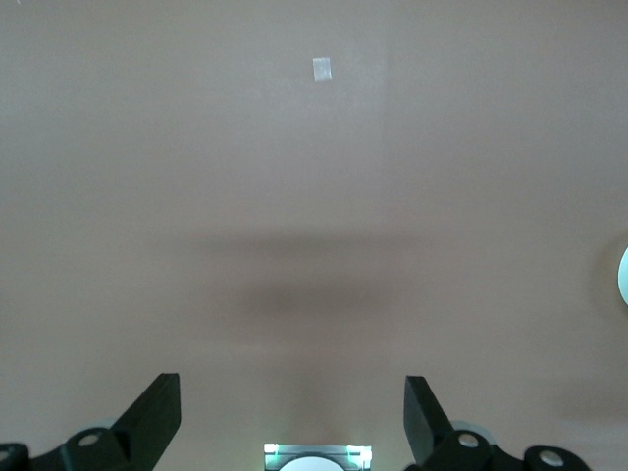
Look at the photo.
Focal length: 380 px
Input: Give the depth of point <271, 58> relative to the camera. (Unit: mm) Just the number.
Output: 535
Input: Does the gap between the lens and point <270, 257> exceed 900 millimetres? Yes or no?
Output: no
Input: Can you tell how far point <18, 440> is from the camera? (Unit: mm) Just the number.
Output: 690
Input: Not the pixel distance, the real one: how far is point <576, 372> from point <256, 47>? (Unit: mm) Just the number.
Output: 743
